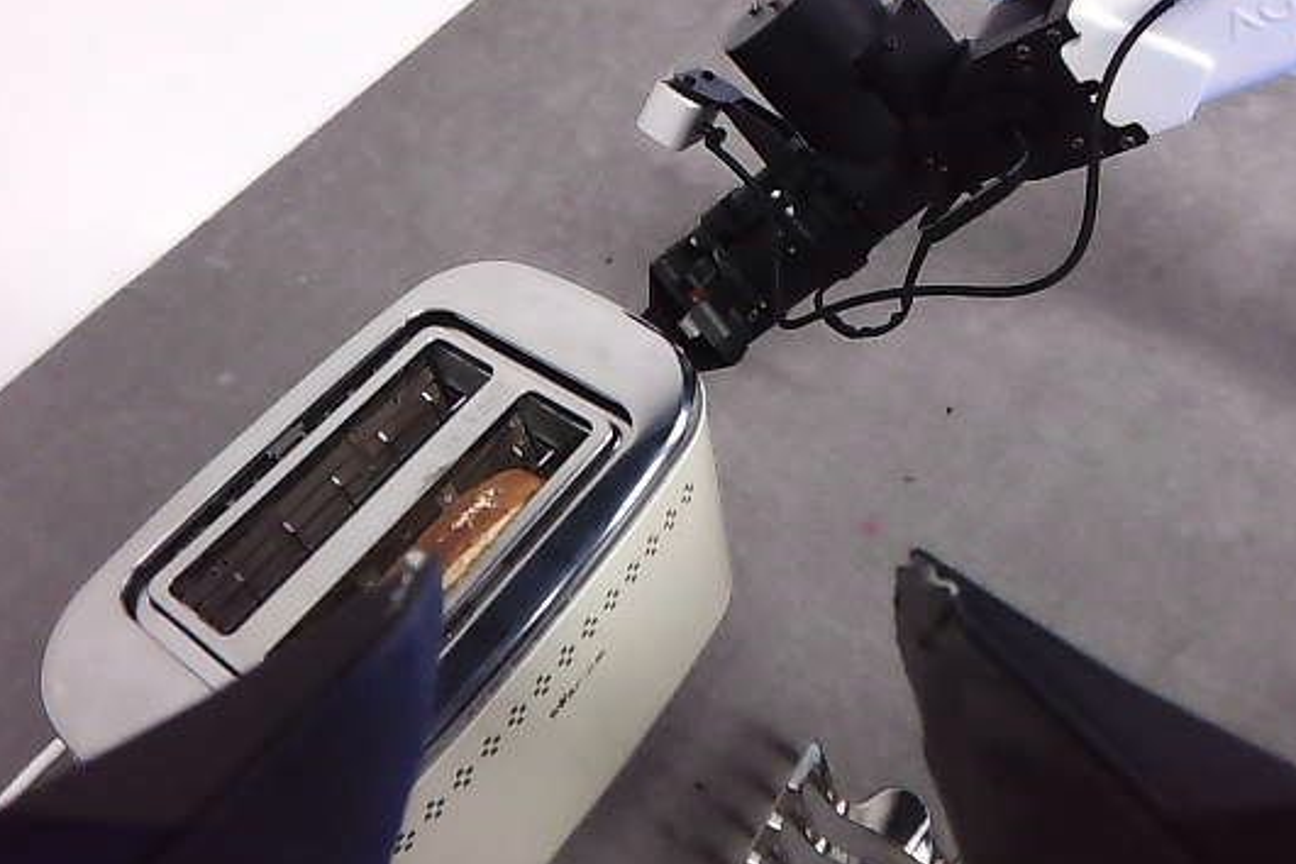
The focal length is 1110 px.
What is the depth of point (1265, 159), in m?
0.724
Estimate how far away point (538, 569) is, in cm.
39.1
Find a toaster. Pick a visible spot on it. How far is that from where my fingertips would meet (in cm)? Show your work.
Where the fingertips would meet: pixel (671, 591), depth ≈ 13.3 cm
Toaster: pixel (511, 408), depth ≈ 44.3 cm
Ahead = object depth − fingertip depth = 44.3 − 13.3 = 31.0 cm
Right of the fingertips ≈ -6.4 cm
Down from the fingertips ≈ -1.0 cm
Straight-line distance = √(ahead² + right² + down²) = √(31.0² + (-6.4)² + (-1.0)²) = 31.7 cm
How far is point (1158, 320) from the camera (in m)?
0.654
